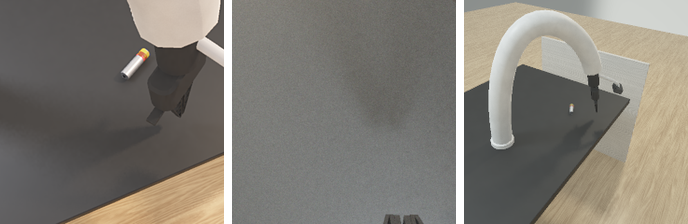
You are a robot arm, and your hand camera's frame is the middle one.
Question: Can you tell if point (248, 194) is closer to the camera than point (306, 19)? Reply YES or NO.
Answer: NO.

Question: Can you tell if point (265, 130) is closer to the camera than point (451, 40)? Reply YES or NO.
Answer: NO.

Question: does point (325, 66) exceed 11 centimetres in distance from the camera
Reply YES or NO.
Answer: YES.

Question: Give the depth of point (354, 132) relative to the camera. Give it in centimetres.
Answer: 15.8 centimetres.

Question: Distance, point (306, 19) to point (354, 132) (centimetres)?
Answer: 5.4 centimetres.

